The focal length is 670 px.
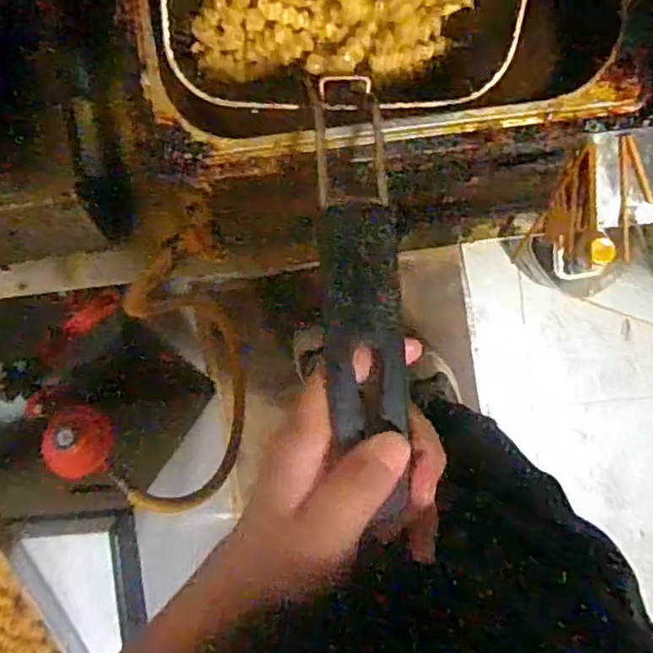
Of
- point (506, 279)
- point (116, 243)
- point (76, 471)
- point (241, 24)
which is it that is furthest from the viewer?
point (506, 279)

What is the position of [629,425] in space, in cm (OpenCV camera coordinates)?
(65.0, 20.5, 151.3)

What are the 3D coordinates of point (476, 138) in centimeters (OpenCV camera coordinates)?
(11.8, -15.2, 52.9)

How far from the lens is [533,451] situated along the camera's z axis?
153.1cm

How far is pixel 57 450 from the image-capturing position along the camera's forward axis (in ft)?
2.679

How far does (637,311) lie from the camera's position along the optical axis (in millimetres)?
1417

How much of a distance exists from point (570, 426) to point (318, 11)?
4.329 ft

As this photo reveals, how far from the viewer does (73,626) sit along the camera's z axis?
2.528 ft

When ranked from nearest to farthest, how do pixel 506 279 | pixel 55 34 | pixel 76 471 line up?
pixel 55 34, pixel 76 471, pixel 506 279

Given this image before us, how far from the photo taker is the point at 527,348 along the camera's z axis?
1476mm

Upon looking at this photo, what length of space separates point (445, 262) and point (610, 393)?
46.2cm

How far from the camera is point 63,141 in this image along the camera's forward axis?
619 mm

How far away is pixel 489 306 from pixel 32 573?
3.313 feet

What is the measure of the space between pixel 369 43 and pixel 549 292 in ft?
3.804

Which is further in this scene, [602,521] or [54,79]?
[602,521]

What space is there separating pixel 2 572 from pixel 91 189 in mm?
425

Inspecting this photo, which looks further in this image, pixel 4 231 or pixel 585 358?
pixel 585 358

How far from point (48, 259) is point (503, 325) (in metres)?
1.039

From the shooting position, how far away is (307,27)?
37.0 cm

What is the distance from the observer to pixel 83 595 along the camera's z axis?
2.567 ft

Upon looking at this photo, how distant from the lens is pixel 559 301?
144.7cm

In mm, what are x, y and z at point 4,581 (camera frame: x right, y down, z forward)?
(-348, 271, 737)

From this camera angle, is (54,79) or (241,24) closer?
(241,24)
